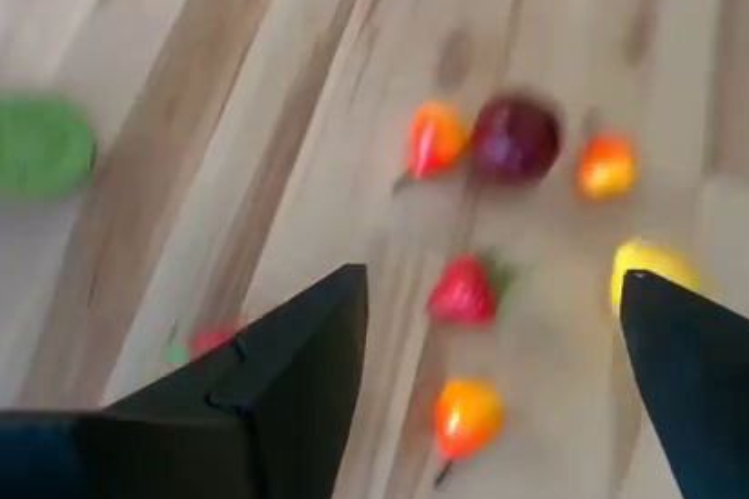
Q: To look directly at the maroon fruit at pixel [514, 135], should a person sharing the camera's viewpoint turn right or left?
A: Right.
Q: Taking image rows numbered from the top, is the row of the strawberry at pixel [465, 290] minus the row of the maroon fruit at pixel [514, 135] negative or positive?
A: Positive.
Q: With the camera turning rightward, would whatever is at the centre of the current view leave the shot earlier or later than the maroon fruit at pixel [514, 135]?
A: Earlier.
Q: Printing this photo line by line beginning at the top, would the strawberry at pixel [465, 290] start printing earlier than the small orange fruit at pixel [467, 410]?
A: Yes.
